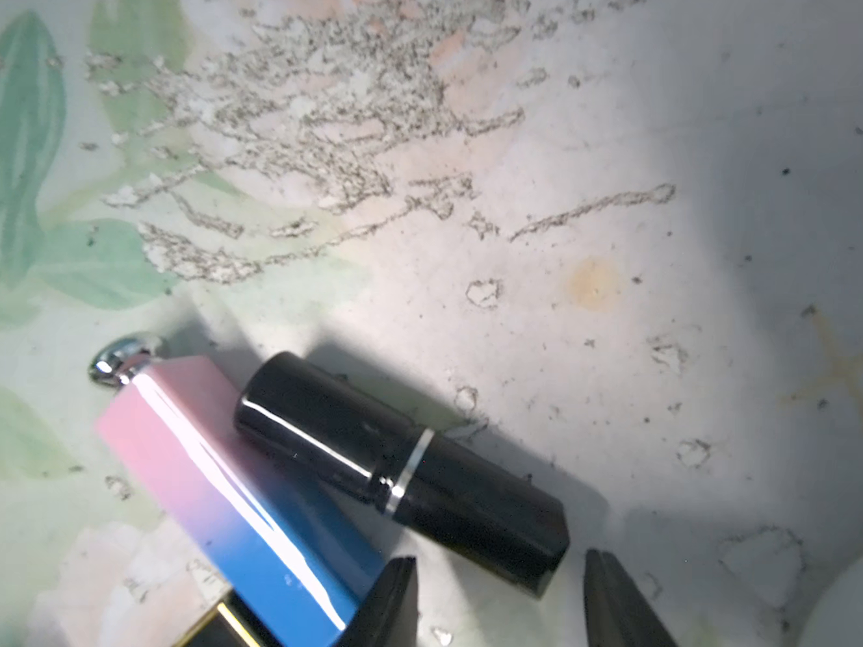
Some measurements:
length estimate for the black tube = 3.0 inches
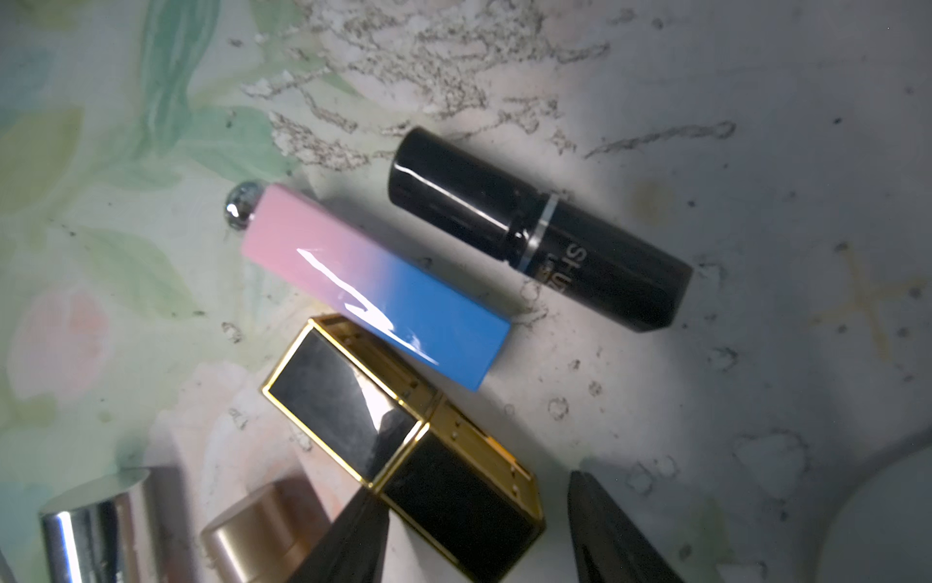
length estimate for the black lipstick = 3.0 inches
